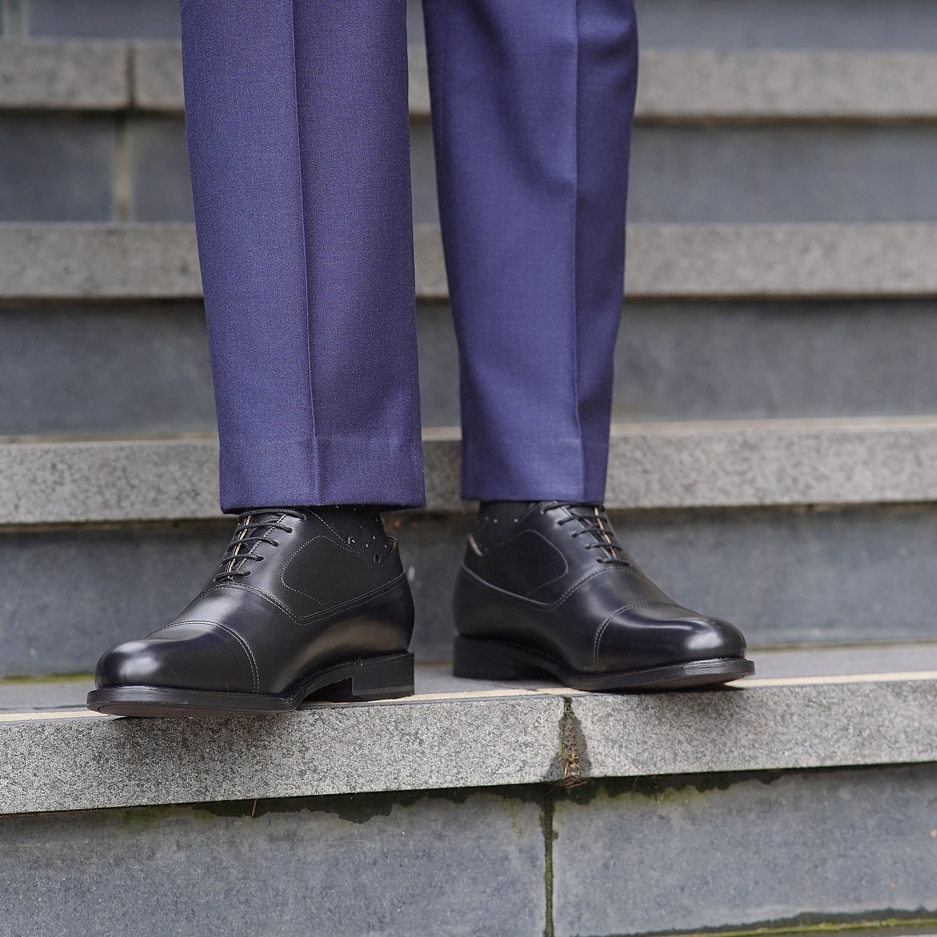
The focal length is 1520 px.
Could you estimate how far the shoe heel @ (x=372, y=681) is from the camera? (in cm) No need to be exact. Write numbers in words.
one hundred sixteen centimetres
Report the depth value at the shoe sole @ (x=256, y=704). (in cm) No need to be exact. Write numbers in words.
one hundred five centimetres
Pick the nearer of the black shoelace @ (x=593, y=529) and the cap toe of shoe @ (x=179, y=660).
the cap toe of shoe
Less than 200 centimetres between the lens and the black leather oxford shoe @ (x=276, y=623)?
yes
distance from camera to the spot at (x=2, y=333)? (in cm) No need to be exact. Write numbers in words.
one hundred forty-nine centimetres
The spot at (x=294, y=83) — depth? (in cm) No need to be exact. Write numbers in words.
one hundred ten centimetres
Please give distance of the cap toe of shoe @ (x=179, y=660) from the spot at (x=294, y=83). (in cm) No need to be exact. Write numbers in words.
forty-two centimetres
